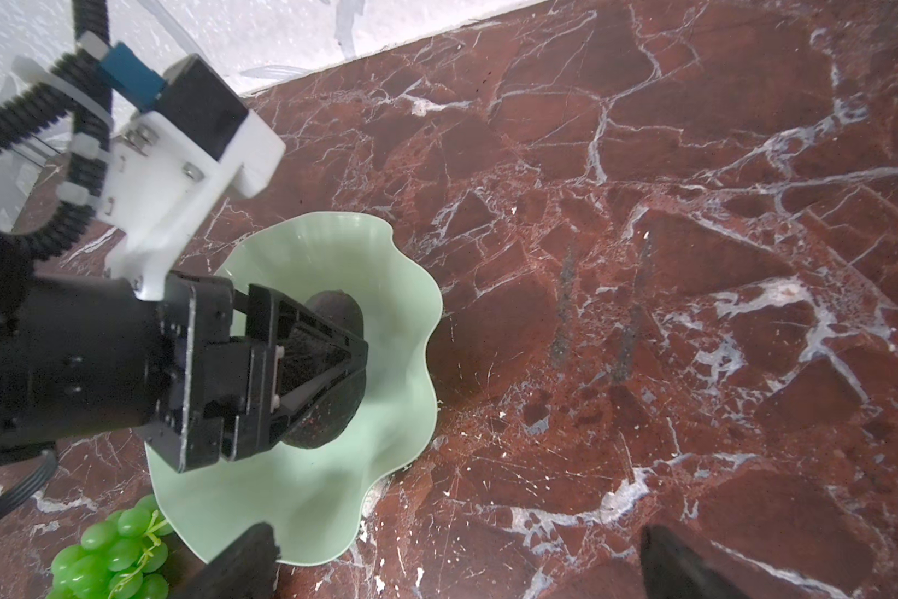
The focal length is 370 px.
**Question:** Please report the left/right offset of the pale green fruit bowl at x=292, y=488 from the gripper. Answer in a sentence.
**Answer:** With respect to the gripper tips, the lateral displacement of the pale green fruit bowl is 11.0 cm left.

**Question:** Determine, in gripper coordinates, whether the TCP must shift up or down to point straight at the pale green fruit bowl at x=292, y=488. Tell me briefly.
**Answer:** Go down.

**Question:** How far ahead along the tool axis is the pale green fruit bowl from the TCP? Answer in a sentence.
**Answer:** The forward offset of the pale green fruit bowl from the gripper's fingertips along the tool axis is 12.6 cm.

